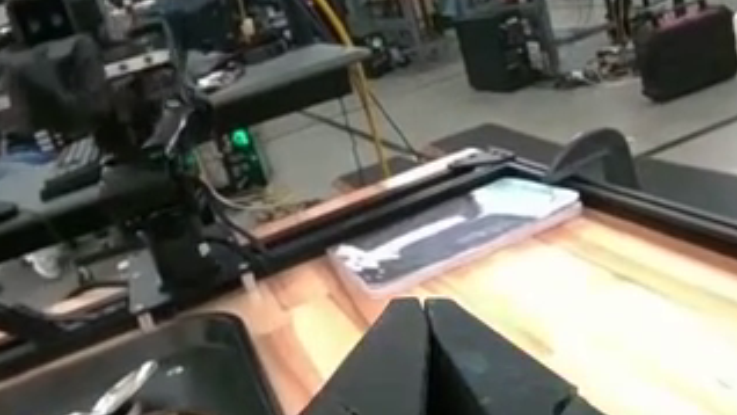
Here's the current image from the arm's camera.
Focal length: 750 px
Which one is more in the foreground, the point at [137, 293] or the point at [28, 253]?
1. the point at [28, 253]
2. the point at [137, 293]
2. the point at [137, 293]
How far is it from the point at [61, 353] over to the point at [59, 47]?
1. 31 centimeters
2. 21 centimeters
1. 31 centimeters
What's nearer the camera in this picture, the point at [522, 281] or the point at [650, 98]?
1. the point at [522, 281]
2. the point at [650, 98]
1. the point at [522, 281]
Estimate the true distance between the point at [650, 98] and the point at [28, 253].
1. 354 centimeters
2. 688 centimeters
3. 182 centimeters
1. 354 centimeters
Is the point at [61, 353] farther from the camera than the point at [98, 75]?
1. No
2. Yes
2. Yes
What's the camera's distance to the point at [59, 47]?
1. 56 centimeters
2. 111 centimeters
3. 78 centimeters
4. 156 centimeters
1. 56 centimeters
